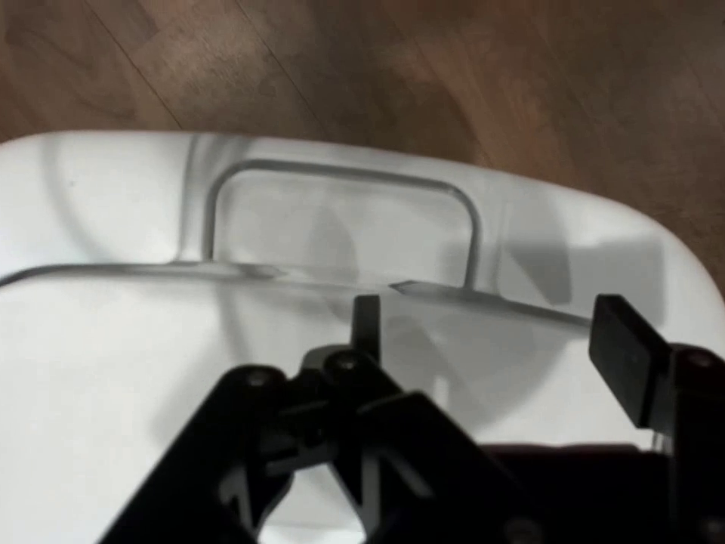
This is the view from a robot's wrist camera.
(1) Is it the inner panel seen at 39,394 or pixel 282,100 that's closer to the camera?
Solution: the inner panel seen at 39,394
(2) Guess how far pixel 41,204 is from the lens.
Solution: ~17.6 centimeters
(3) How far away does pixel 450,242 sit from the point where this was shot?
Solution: ~18.0 centimeters
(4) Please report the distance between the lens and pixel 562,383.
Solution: ~18.4 centimeters
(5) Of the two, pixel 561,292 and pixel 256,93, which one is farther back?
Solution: pixel 256,93
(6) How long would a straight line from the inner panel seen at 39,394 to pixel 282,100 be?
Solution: ~60.9 centimeters
